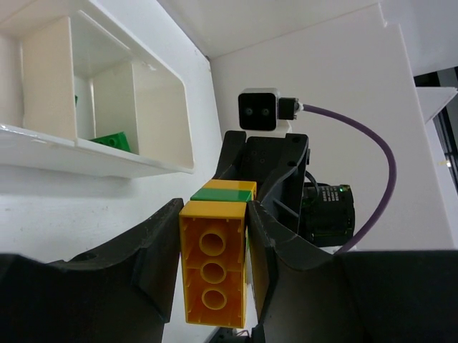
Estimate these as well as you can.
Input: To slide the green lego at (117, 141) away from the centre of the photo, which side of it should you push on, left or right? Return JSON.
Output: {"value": "right"}
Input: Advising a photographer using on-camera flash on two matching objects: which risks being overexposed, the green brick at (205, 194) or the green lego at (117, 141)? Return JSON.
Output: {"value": "the green brick"}
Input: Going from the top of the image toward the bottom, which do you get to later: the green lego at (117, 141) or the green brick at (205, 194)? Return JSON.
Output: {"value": "the green brick"}
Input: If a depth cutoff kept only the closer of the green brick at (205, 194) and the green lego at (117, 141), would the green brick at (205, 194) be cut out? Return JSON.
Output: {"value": "no"}
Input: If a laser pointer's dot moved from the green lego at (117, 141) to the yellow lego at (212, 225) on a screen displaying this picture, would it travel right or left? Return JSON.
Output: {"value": "right"}
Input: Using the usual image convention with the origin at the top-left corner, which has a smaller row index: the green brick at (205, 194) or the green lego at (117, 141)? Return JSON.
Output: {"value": "the green lego"}
